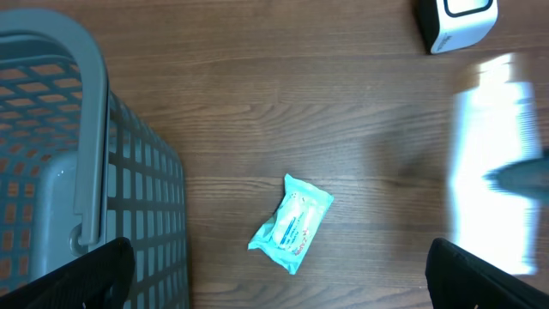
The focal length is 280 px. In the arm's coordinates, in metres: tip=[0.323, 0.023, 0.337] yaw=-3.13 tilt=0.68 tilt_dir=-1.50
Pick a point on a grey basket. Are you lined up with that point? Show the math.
Grey basket: at (92, 190)
Going straight down, the gripper lands at: (284, 227)
Gap right in the image ≈ -0.115 m
Gap up in the image ≈ 0.027 m
Image right, in the arm's axes = (cos(yaw), sin(yaw)) = (cos(-3.13), sin(-3.13)) = (-1.000, -0.012)
Image up, in the arm's axes = (-sin(yaw), cos(yaw)) = (0.012, -1.000)
Move = gap right · image right + gap up · image up = -0.115 · (-1.000, -0.012) + 0.027 · (0.012, -1.000) = (0.115, -0.026) m
Goal = tip + move = (0.323, 0.023) + (0.115, -0.026) = (0.438, -0.003) m
Distance to move = √(0.115² + (-0.026)²) = 0.118 m
Lined up (within 0.02 m)? 0.118 ≥ 0.02, so no
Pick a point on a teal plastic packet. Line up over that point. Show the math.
Teal plastic packet: at (283, 237)
Going straight down, the gripper lands at: (284, 227)
Gap right in the image ≈ -0.001 m
Gap up in the image ≈ -0.014 m
Image right, in the arm's axes = (cos(yaw), sin(yaw)) = (cos(-3.13), sin(-3.13)) = (-1.000, -0.012)
Image up, in the arm's axes = (-sin(yaw), cos(yaw)) = (0.012, -1.000)
Move = gap right · image right + gap up · image up = -0.001 · (-1.000, -0.012) + (-0.014) · (0.012, -1.000) = (0.001, 0.014) m
Goal = tip + move = (0.323, 0.023) + (0.001, 0.014) = (0.324, 0.037) m
Distance to move = √(0.001² + 0.014²) = 0.014 m
Lined up before the move (within 0.02 m)? 0.014 < 0.02, so yes
